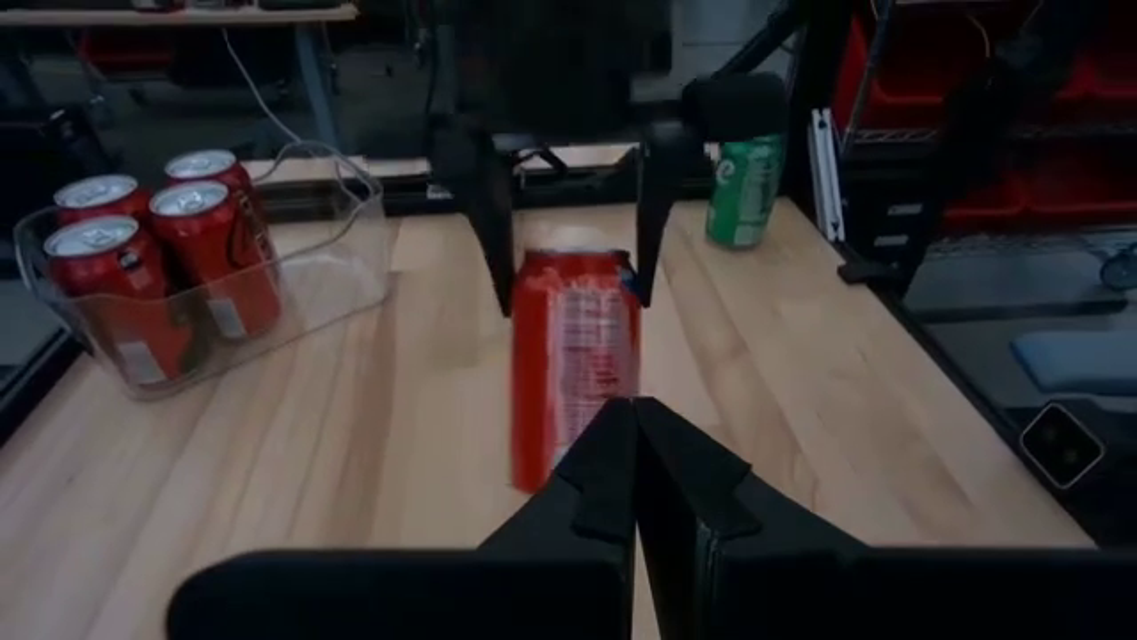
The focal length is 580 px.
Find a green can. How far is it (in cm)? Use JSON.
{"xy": [748, 175], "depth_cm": 57.0}
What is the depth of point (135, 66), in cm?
310.6
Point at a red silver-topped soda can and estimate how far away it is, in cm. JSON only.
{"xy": [199, 166], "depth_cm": 48.6}
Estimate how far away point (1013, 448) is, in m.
0.409
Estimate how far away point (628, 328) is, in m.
0.276
